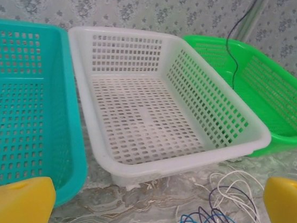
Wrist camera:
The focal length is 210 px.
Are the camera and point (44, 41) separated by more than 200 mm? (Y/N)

Y.

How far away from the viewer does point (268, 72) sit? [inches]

I'd say 22.2 in.

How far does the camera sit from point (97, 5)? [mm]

The camera is 537 mm from point (97, 5).

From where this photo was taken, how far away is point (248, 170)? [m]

About 0.388 m.

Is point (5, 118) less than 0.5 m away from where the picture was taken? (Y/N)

Y.

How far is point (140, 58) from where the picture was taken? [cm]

50.5 cm or so.

